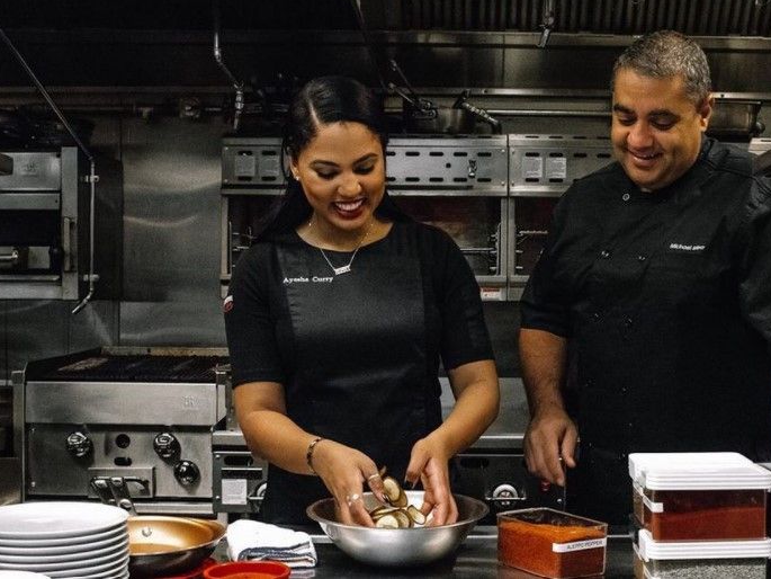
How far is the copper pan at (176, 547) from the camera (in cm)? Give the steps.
Edges: (127, 533), (224, 533)
Physical size ≈ 16.3 cm
Apparent size = 224 − 127 = 97 px
Focal length ≈ 960 px
Distance from the camera = focal length × physical size ÷ apparent size = 960 × 16.3 ÷ 97 = 161.3 cm
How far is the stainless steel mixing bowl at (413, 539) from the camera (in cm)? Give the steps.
Edges: (309, 517), (488, 510)
Physical size ≈ 28.6 cm
Apparent size = √((488 − 309)² + (517 − 510)²) = 179 px
Distance from the camera = focal length × physical size ÷ apparent size = 960 × 28.6 ÷ 179 = 153.4 cm
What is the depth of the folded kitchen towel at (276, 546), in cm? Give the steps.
Edges: (224, 537), (316, 550)
Physical size ≈ 15.2 cm
Apparent size = √((316 − 224)² + (550 − 537)²) = 93 px
Distance from the camera = focal length × physical size ÷ apparent size = 960 × 15.2 ÷ 93 = 156.9 cm
